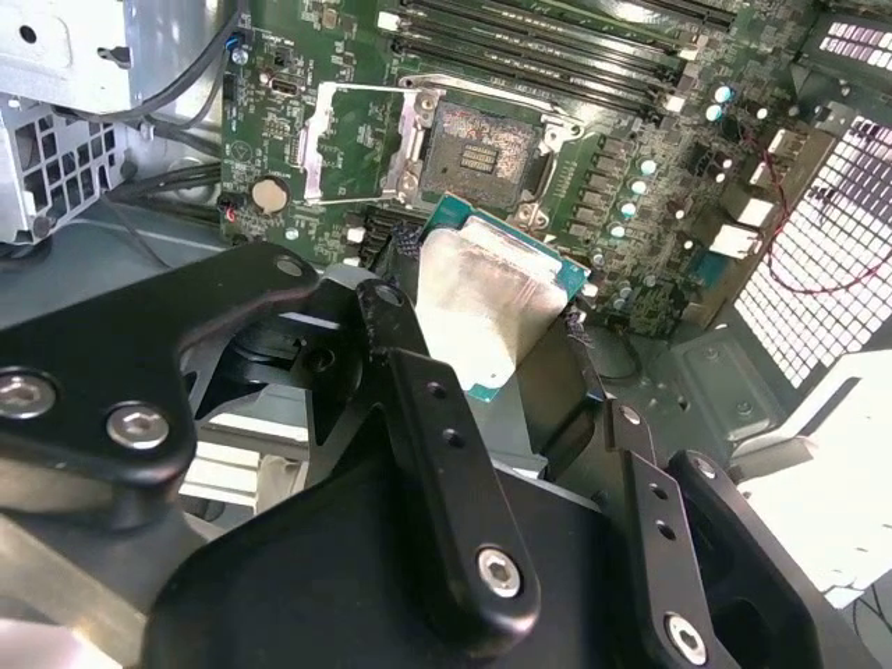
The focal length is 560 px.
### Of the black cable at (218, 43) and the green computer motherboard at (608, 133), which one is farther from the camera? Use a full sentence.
Between the green computer motherboard at (608, 133) and the black cable at (218, 43), the one lying at greater depth is the green computer motherboard.

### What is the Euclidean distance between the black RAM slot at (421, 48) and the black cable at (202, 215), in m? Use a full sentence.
distance from the black RAM slot at (421, 48) to the black cable at (202, 215) is roughly 0.173 meters

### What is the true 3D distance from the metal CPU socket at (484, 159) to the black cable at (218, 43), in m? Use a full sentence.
Taking depth into account, the metal CPU socket at (484, 159) and the black cable at (218, 43) are 0.143 meters apart.

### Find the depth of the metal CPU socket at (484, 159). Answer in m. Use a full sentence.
From the lens, the metal CPU socket at (484, 159) is about 0.308 meters away.

